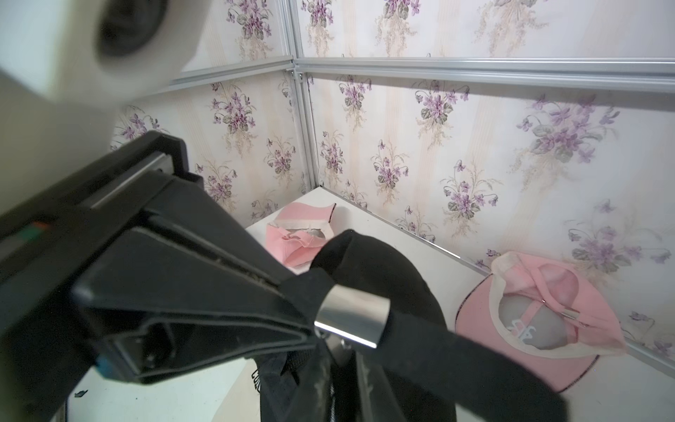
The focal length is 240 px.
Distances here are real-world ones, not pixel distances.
Operator: What is the distance between pixel x=345, y=366 and pixel x=592, y=347, measured point to point?
Robot: Around 19.9 inches.
Operator: Say the depth of pixel x=160, y=300.
Robot: 2.6 inches from the camera.
Operator: What depth does the camera see pixel x=290, y=215 at?
Robot: It's about 27.9 inches away.
Operator: distance camera pixel x=592, y=347
Robot: 14.3 inches.
